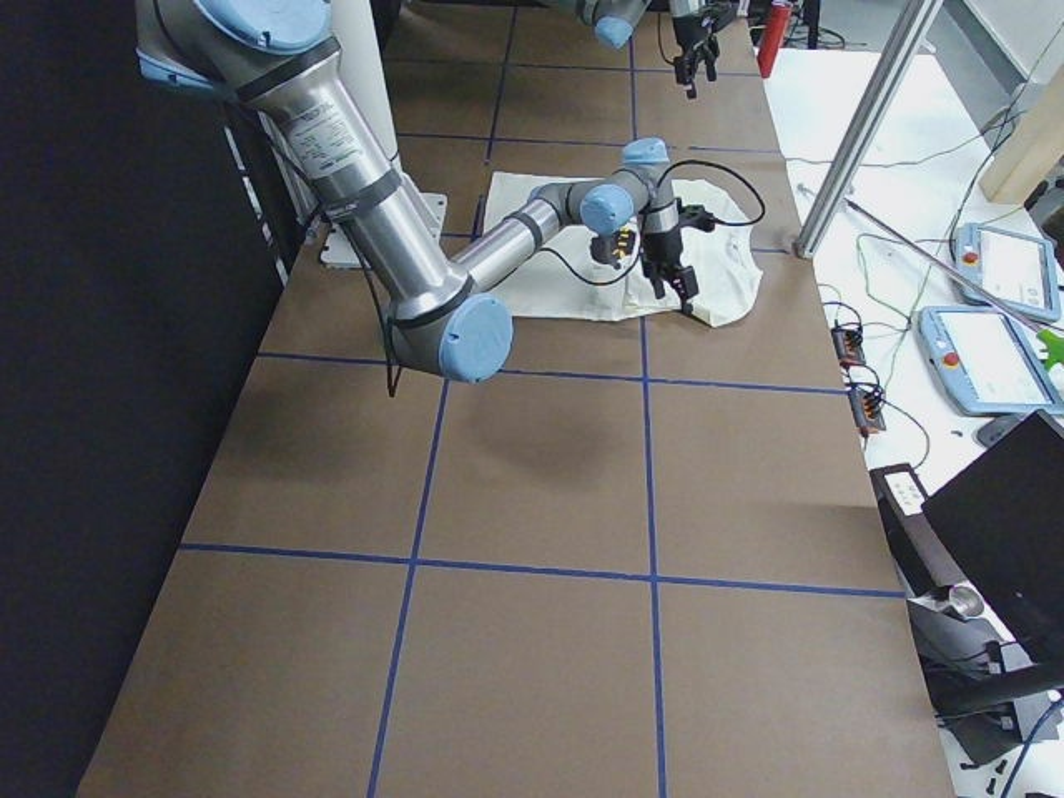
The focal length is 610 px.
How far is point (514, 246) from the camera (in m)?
1.002
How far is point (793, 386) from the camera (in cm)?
122.6
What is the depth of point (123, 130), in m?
0.878
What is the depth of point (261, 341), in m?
1.303
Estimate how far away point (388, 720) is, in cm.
88.8
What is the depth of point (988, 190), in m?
1.719
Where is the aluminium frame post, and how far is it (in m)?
(911, 27), 1.016 m
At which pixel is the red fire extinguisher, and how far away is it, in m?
(775, 27), 1.971 m
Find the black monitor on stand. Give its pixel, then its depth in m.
(980, 557), 0.927 m
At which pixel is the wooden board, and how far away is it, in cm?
(1031, 150), 159.5 cm
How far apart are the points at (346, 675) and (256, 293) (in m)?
0.836
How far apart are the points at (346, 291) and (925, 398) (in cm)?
129.4
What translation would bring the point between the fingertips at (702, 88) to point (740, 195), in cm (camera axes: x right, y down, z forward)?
13.2, 21.3, 12.3
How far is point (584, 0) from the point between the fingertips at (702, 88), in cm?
33.7
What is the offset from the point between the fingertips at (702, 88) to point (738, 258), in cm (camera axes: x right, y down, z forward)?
8.1, 40.4, -1.6
